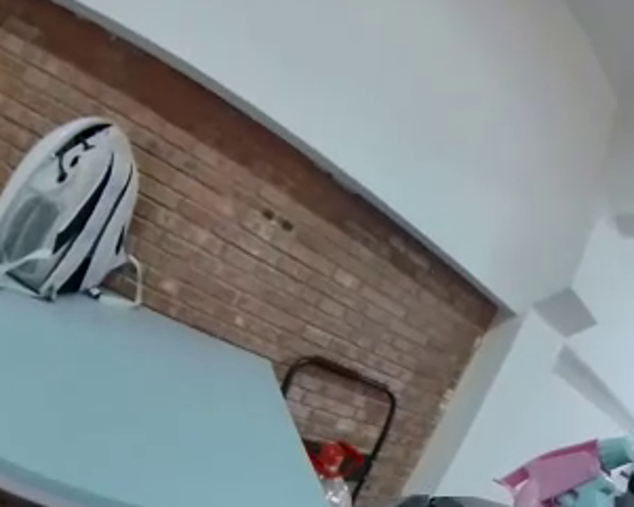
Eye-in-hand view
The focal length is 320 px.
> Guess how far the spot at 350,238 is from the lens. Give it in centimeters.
121.9 cm
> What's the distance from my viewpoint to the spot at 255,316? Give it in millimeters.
1130 mm
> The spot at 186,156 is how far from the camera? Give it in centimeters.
107.4 cm
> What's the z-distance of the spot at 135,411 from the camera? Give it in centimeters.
48.0 cm
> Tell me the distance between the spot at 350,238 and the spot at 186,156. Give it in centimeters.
61.8 cm
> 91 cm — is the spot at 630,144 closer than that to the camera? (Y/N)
N
